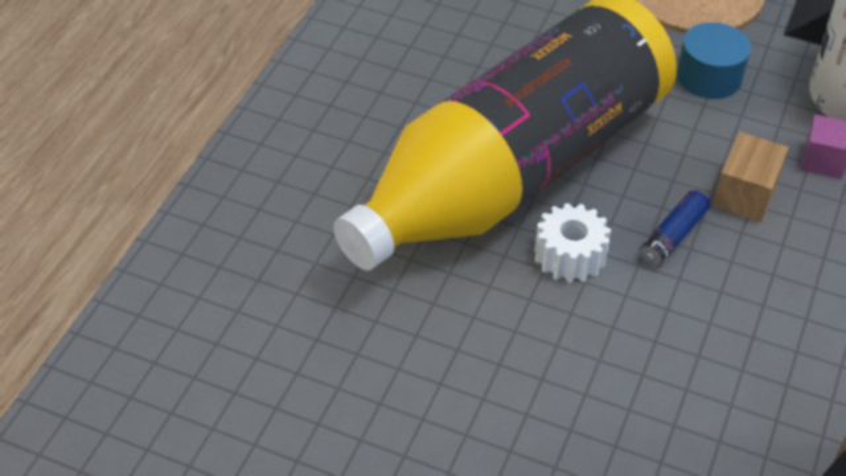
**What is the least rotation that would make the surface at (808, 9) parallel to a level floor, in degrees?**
49 deg

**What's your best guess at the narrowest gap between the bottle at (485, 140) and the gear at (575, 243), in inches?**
0.4 inches

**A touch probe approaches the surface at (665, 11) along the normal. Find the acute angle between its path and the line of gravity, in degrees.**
0 deg

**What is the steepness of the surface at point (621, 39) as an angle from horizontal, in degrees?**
22 deg

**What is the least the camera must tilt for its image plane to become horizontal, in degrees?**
41 deg

